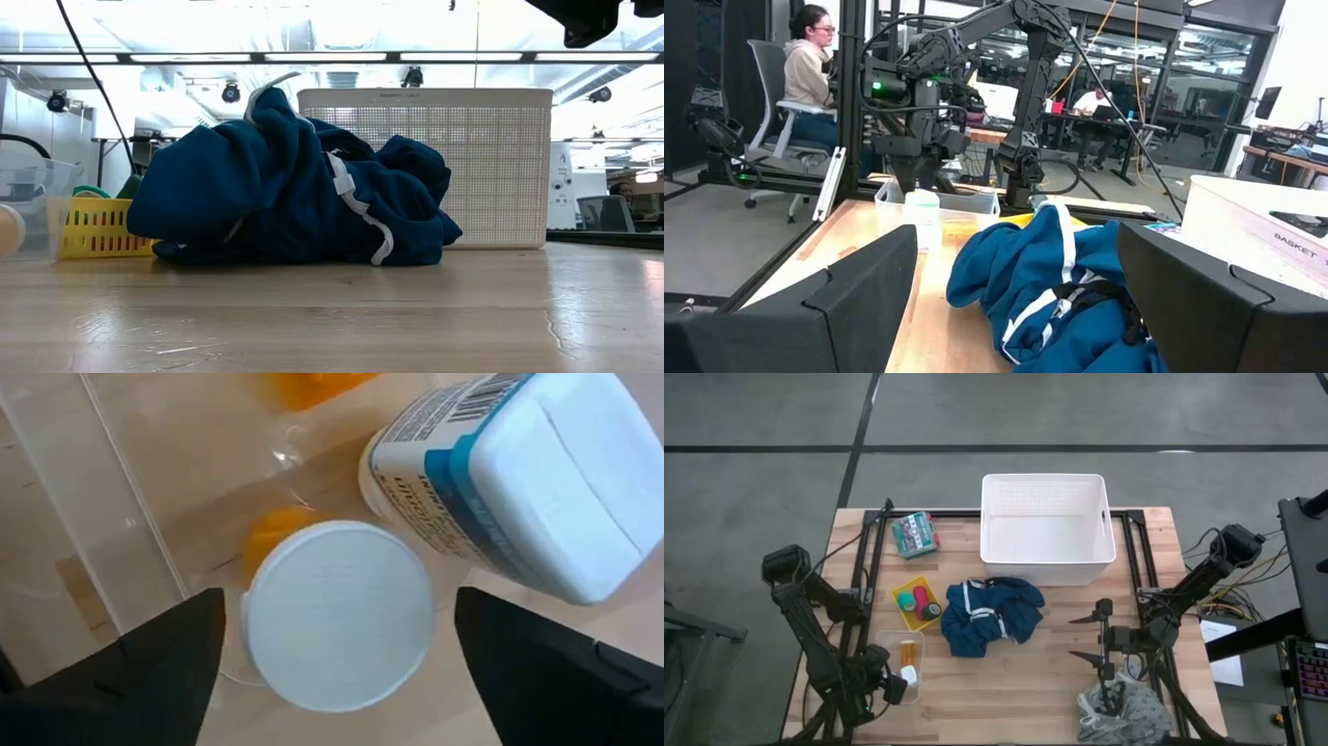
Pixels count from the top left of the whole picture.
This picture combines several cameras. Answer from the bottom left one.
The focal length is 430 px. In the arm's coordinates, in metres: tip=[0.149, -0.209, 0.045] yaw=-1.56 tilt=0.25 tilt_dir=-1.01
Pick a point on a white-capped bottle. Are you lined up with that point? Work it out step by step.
White-capped bottle: at (337, 610)
Going straight down, the gripper lands at: (343, 603)
Gap right in the image ≈ -0.003 m
Gap up in the image ≈ 0.000 m
Image right, in the arm's axes = (cos(yaw), sin(yaw)) = (cos(-1.56), sin(-1.56)) = (0.011, -1.000)
Image up, in the arm's axes = (-sin(yaw), cos(yaw)) = (1.000, 0.011)
Move = gap right * image right + gap up * image up = -0.003 * (0.011, -1.000) + 0.000 * (1.000, 0.011) = (0.000, 0.003) m
Goal = tip + move = (0.149, -0.209) + (0.000, 0.003) = (0.149, -0.206) m
Distance to move = sqrt(0.000^2 + 0.003^2) = 0.003 m
Lined up (within 0.02 m)? 0.003 < 0.02, so yes
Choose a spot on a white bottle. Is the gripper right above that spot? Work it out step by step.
White bottle: at (533, 471)
Going straight down, the gripper lands at: (343, 603)
Gap right in the image ≈ 0.032 m
Gap up in the image ≈ 0.035 m
Image right, in the arm's axes = (cos(yaw), sin(yaw)) = (cos(-1.56), sin(-1.56)) = (0.011, -1.000)
Image up, in the arm's axes = (-sin(yaw), cos(yaw)) = (1.000, 0.011)
Move = gap right * image right + gap up * image up = 0.032 * (0.011, -1.000) + 0.035 * (1.000, 0.011) = (0.035, -0.032) m
Goal = tip + move = (0.149, -0.209) + (0.035, -0.032) = (0.184, -0.241) m
Distance to move = sqrt(0.035^2 + (-0.032)^2) = 0.047 m
Lined up (within 0.02 m)? 0.047 >= 0.02, so no
